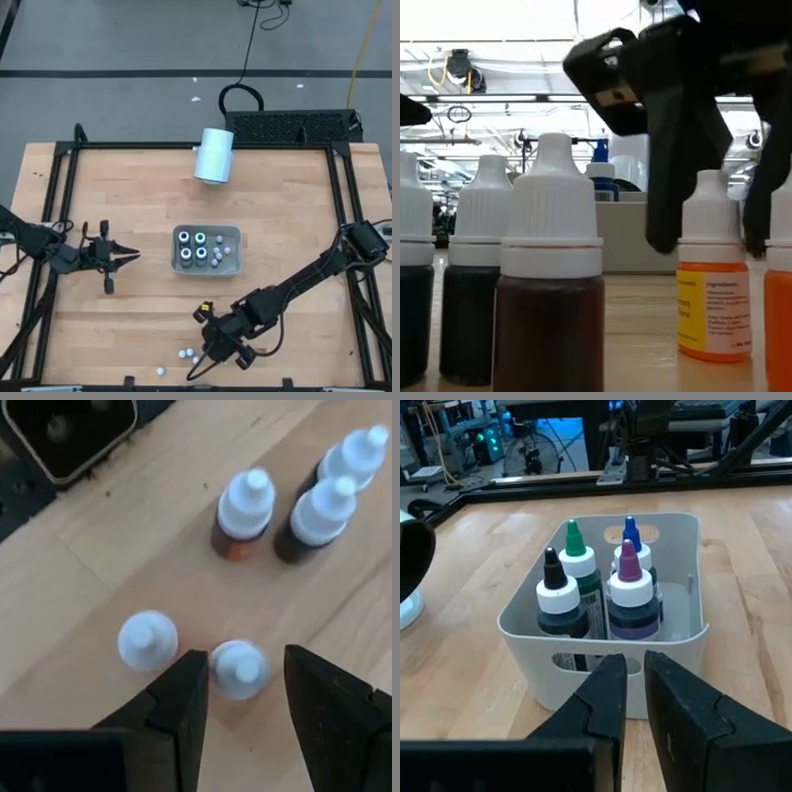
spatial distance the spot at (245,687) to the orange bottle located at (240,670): 0.7cm
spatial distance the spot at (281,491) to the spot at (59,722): 12.5cm
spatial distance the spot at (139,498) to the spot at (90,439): 2.8cm
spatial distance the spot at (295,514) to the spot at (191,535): 4.4cm
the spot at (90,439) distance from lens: 13.0cm
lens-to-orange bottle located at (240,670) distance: 11.2cm
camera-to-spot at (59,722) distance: 12.8cm
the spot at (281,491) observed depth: 15.0cm
